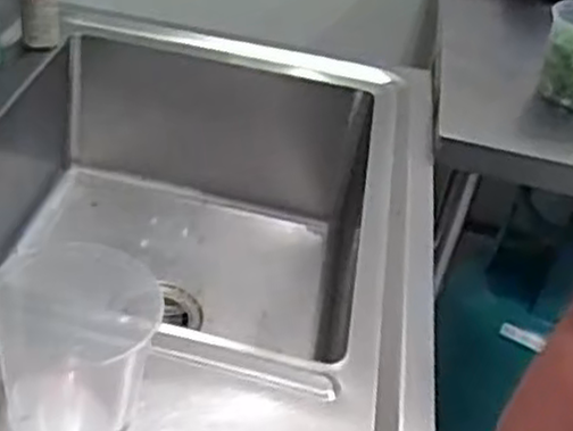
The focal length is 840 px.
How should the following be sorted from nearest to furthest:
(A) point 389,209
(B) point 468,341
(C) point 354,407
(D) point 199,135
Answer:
(C) point 354,407 < (A) point 389,209 < (D) point 199,135 < (B) point 468,341

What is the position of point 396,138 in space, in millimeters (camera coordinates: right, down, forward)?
(118, -86, 946)

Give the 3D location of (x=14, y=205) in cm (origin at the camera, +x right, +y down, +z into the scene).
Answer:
(-37.7, -1.4, 112.6)

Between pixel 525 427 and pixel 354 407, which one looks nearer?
pixel 525 427

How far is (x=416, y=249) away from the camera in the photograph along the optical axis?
791 millimetres

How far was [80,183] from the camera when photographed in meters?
1.193

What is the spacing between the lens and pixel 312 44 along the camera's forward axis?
62.10 inches

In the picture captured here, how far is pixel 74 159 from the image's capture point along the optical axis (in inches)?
46.84

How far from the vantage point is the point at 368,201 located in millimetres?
845

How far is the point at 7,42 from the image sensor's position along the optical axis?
102.9 cm

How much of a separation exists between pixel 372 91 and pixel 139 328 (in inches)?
19.91

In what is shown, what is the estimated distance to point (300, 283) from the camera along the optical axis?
108.9 centimetres

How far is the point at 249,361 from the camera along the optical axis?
662mm

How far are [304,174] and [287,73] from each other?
0.141m

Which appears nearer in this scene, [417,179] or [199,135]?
[417,179]

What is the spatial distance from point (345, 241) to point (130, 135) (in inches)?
13.46

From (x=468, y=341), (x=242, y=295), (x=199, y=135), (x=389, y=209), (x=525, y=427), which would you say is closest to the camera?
(x=525, y=427)

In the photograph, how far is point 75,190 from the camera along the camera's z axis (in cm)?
118.4

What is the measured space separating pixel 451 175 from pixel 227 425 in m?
0.487

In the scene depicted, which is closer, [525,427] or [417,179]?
[525,427]

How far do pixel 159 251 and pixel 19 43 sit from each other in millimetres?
324

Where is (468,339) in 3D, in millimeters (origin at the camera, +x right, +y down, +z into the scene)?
(293, 202, 1445)

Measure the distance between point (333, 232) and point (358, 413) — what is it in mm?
531
